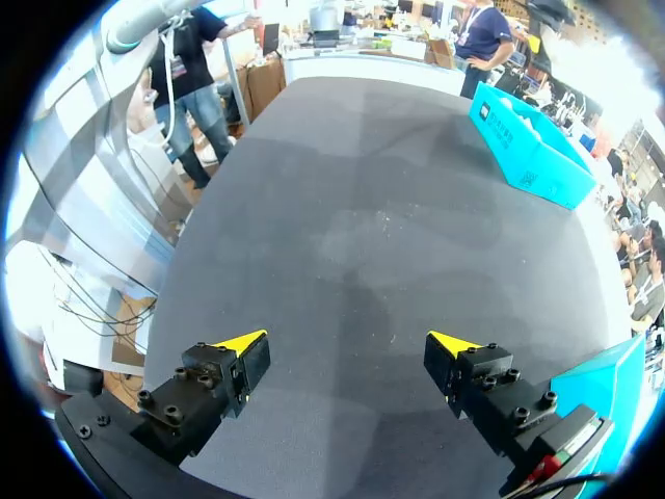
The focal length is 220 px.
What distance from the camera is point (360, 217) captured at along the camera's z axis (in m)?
0.322

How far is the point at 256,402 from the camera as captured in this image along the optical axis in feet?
0.655

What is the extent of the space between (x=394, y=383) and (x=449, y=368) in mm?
173

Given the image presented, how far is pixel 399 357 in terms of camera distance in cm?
23.2

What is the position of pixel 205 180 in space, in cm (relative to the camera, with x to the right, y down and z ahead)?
(-100.7, -53.4, 124.5)

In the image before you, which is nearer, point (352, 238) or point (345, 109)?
point (352, 238)

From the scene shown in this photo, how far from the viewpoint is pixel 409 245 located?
0.989 ft

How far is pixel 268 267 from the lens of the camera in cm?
28.1

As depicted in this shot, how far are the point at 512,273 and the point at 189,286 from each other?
1.665ft

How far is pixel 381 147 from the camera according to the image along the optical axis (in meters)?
0.411

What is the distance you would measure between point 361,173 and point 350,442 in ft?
1.331

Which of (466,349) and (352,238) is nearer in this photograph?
(466,349)

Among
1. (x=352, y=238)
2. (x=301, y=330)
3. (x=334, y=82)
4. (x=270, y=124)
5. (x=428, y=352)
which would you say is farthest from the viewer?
(x=334, y=82)

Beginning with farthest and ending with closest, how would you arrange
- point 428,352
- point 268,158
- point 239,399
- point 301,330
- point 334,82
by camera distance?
point 334,82, point 268,158, point 301,330, point 428,352, point 239,399

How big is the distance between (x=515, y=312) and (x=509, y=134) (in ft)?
1.338

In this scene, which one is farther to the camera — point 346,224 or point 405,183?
point 405,183

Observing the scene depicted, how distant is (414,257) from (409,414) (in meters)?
0.207

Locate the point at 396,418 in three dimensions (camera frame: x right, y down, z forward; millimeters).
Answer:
(57, 187, 196)

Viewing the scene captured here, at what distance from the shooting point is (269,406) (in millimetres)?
199

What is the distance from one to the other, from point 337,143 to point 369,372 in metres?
0.414

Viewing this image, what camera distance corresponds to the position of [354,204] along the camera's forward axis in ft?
1.096

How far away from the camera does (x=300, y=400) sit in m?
0.206

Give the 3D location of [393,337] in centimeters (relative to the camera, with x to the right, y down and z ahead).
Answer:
(5.5, 9.7, 24.3)
